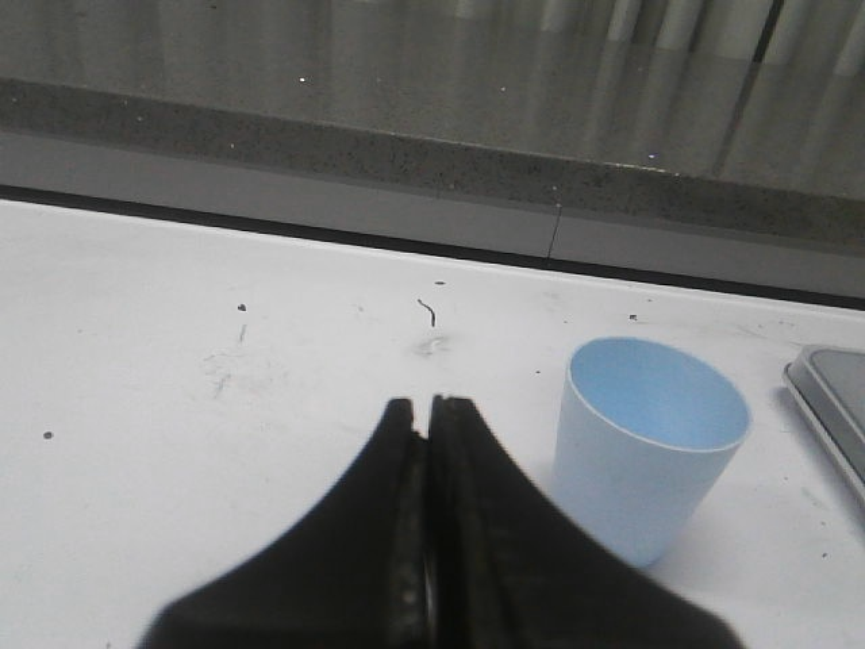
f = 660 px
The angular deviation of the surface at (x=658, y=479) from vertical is 9 degrees.
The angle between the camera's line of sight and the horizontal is 33 degrees.
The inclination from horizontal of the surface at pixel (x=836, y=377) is 2 degrees.
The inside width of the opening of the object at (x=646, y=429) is 7.2 cm.
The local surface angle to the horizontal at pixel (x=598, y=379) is 80 degrees.
